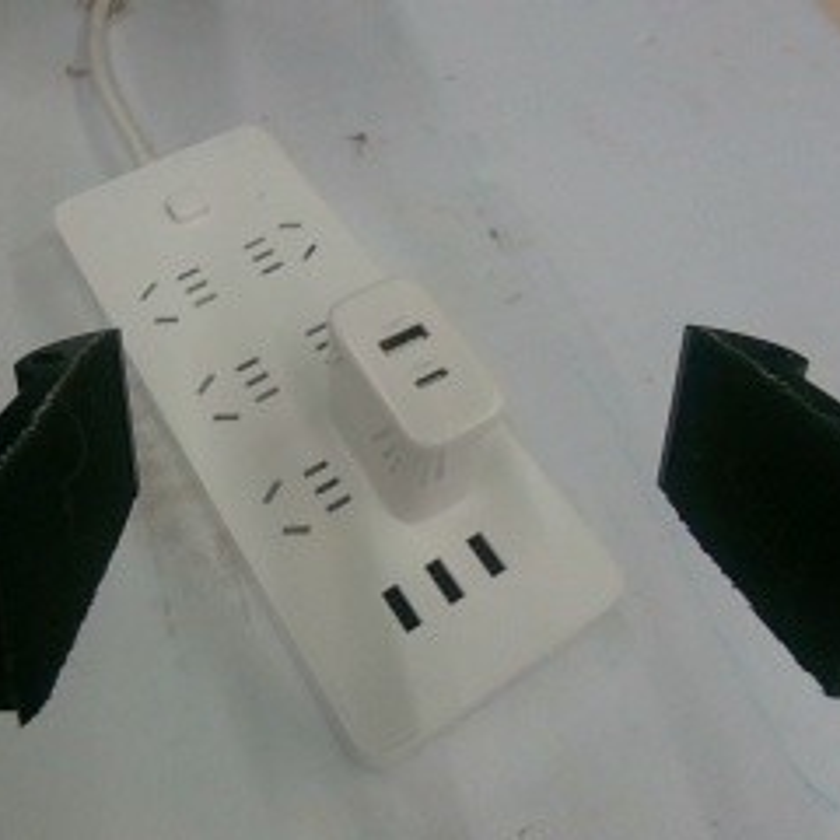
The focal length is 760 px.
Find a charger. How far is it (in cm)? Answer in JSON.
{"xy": [414, 397], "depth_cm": 19.5}
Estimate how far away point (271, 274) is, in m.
0.256
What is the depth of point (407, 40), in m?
0.360
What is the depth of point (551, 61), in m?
0.354
